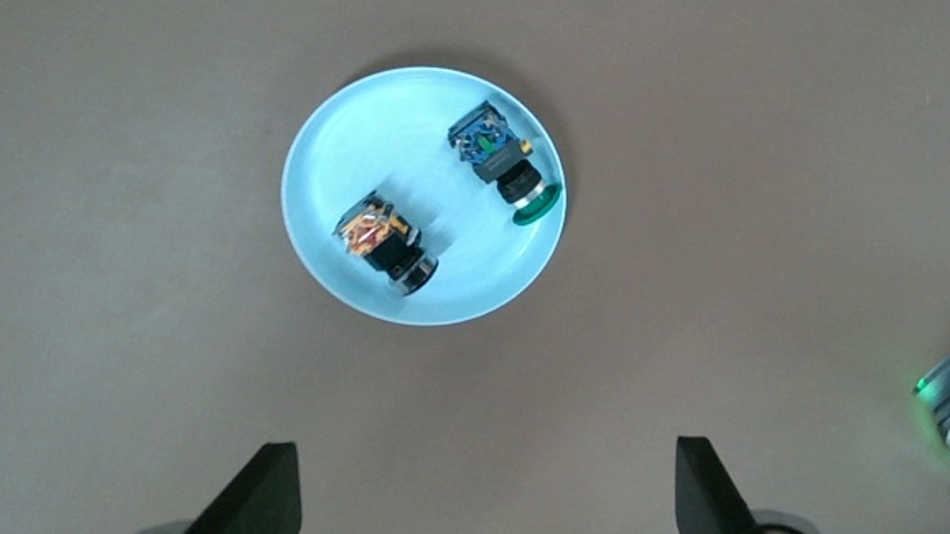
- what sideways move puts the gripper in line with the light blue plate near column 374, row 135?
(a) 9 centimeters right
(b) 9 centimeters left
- b
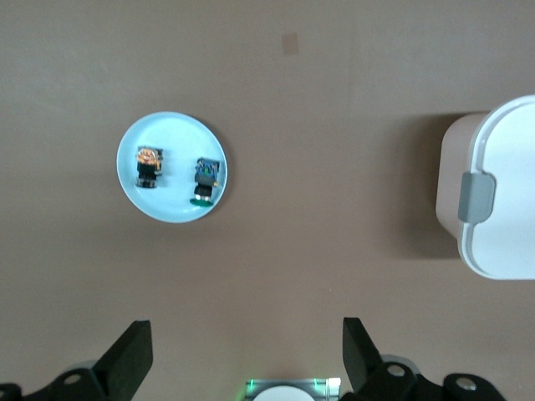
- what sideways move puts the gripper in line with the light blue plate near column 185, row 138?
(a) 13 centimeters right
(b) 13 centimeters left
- b
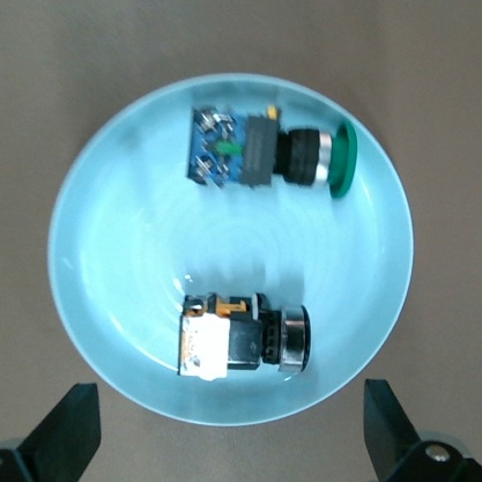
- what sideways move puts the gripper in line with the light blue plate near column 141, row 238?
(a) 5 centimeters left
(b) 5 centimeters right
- a
